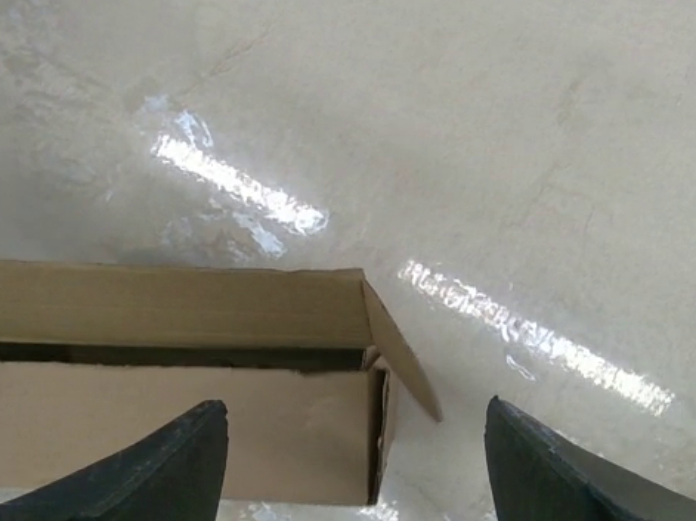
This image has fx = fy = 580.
remaining fingertip advance to the box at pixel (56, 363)	1.9 inches
fingertip-to-box lateral offset	left 4.3 inches
